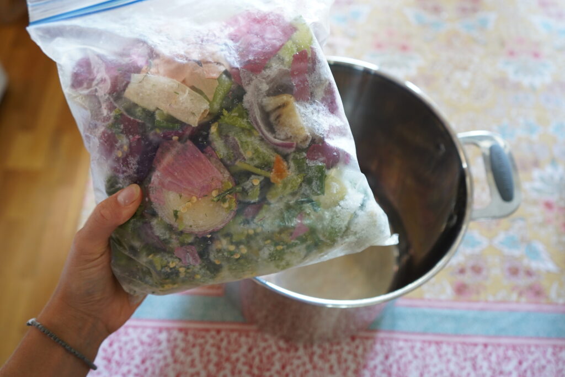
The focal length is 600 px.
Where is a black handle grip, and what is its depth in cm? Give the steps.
Location: (502, 172)
Opposite edges: (495, 144), (509, 201)
Apparent size = √((509 - 495)² + (201 - 144)²) = 59 px
True size ≈ 5.5 cm
Distance from the camera = focal length × true size / apparent size = 600 × 5.5 / 59 = 55.9 cm
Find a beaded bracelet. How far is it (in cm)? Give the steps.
Location: (61, 343)
Opposite edges: (29, 320), (97, 368)
Apparent size = √((97 - 29)² + (368 - 320)²) = 83 px
True size ≈ 6.7 cm
Distance from the camera = focal length × true size / apparent size = 600 × 6.7 / 83 = 48.4 cm
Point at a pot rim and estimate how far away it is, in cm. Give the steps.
Location: (456, 240)
Opposite edges: (361, 305), (424, 93)
Apparent size = √((424 - 361)² + (305 - 93)²) = 221 px
True size ≈ 18.1 cm
Distance from the camera = focal length × true size / apparent size = 600 × 18.1 / 221 = 49.1 cm
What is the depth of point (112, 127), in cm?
41.6
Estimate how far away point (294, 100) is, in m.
0.41
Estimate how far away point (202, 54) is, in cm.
41.1
